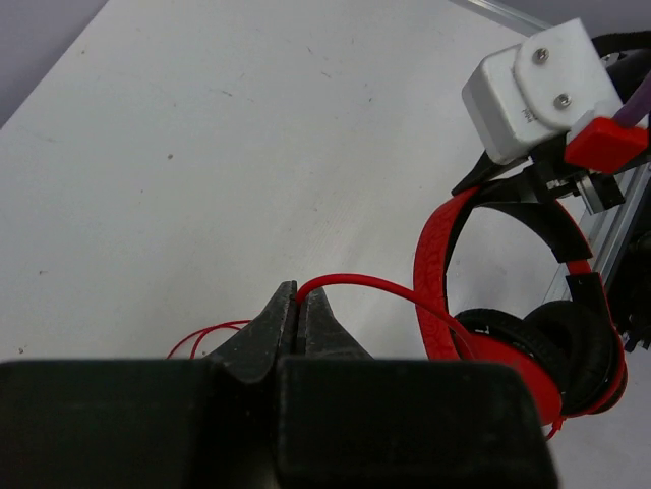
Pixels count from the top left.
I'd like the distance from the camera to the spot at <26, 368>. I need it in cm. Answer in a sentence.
The spot at <26, 368> is at a depth of 3.4 cm.

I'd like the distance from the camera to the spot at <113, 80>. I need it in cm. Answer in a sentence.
The spot at <113, 80> is at a depth of 53.2 cm.

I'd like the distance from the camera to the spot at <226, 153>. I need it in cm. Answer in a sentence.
The spot at <226, 153> is at a depth of 50.7 cm.

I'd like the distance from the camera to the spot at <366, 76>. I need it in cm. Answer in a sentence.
The spot at <366, 76> is at a depth of 52.7 cm.

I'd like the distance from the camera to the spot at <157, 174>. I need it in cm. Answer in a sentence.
The spot at <157, 174> is at a depth of 50.2 cm.

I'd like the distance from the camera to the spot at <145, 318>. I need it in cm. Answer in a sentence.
The spot at <145, 318> is at a depth of 46.3 cm.

